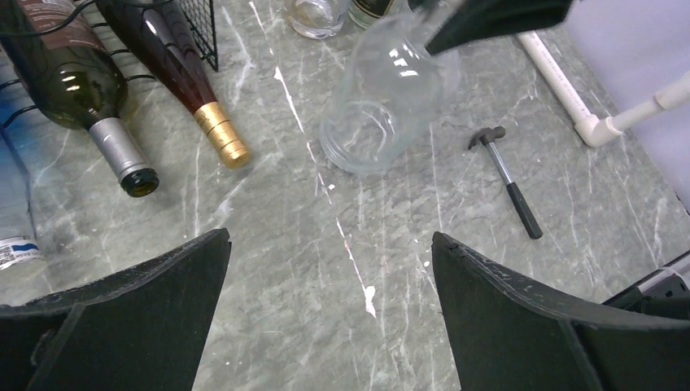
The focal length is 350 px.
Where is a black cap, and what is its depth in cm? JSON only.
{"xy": [140, 182], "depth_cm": 28.8}
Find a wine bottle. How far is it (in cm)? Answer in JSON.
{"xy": [67, 72], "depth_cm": 29.2}
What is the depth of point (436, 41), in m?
0.224
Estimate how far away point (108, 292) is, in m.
0.081
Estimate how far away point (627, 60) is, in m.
0.653
